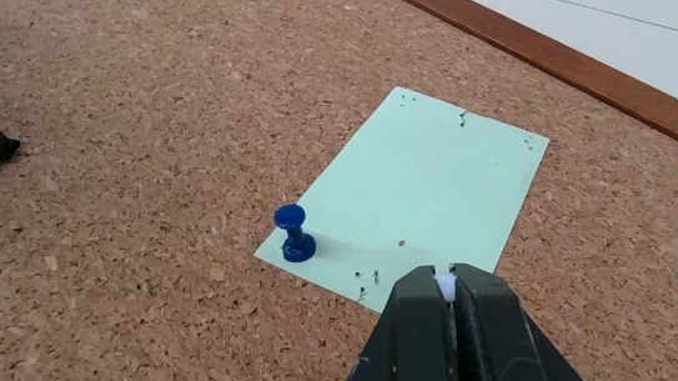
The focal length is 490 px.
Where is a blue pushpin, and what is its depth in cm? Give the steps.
Position in the image: (296, 234)
Opposite edges: (287, 203), (302, 262)
Apparent size = sqrt((302 - 287)^2 + (262 - 203)^2) = 61 px
Real size: about 1.4 cm
Depth = focal length * real size / apparent size = 490 * 1.4 / 61 = 11.2 cm
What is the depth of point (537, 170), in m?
0.14
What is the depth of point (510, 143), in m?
0.14
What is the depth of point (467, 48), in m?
0.17
